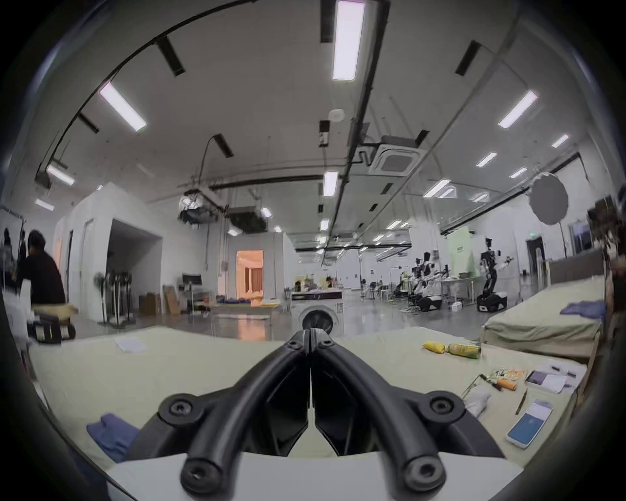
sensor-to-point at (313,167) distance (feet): 21.5
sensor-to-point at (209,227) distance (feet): 21.3
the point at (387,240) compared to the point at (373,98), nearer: point at (373,98)
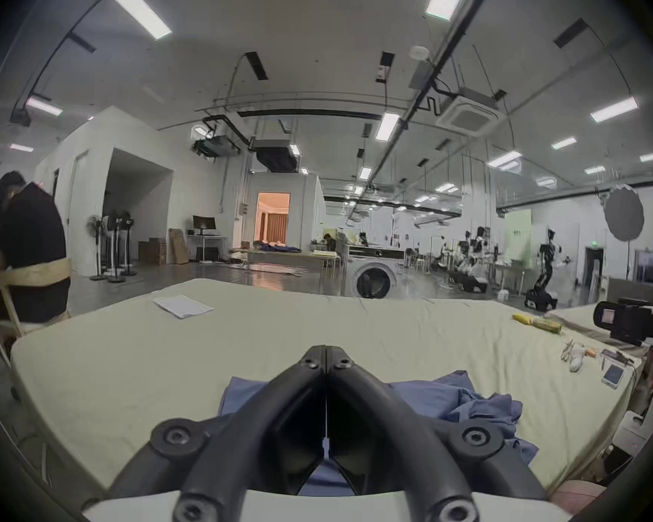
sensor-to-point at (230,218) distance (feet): 20.2
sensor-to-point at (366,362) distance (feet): 1.7
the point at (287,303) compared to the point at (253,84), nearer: point at (287,303)
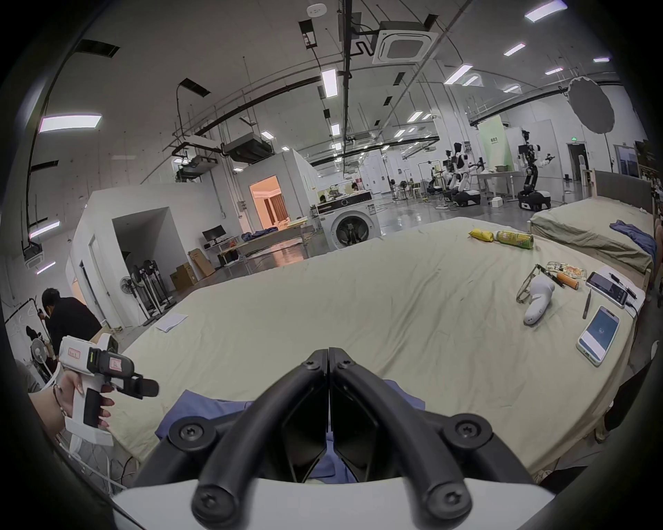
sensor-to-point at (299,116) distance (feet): 21.9
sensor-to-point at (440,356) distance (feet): 0.9
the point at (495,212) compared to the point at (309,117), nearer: point at (495,212)
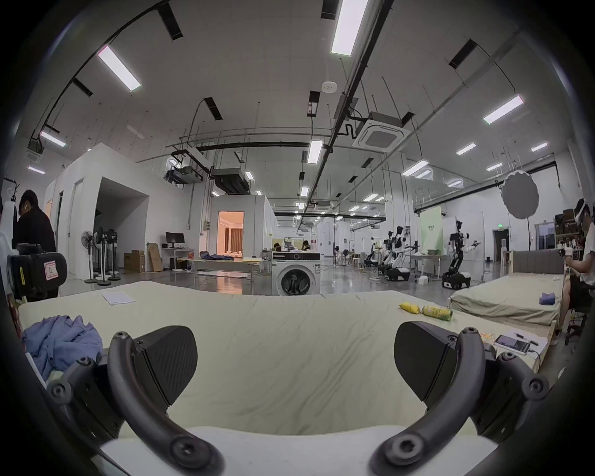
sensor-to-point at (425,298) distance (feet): 8.3
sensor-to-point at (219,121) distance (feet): 16.6
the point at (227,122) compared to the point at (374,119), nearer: point at (374,119)
